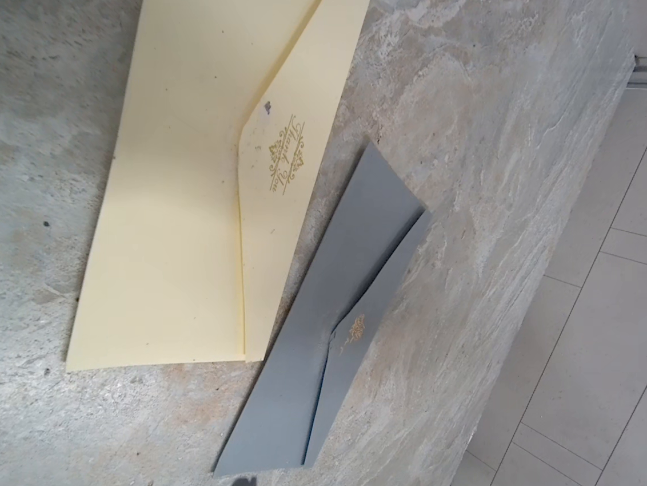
Looking at this photo, is the point at <424, 292> farther from the camera than the point at <36, 312>?
1: No
2: Yes
-> 2: Yes
Looking at this photo, is the point at <506, 207> farther from the camera than the point at <644, 346>?
1: No
2: Yes
-> 1: No
Looking at this photo, is the point at <587, 368> farther from the camera than the point at <563, 76>?
1: No
2: Yes
-> 2: Yes
what is distance of the point at <58, 395> to the camera
1: 2.7 in
2: 5.9 in
-> 2: 5.9 in
how far apart the point at <506, 207> and the point at <644, 346>
1: 14.7 in
2: 4.0 in
3: 7.7 in
4: 28.3 in
-> 1: 14.7 in
Next, the distance between the point at <36, 312> and the point at <563, 76>.
1: 20.1 in
2: 44.1 in
-> 1: 20.1 in
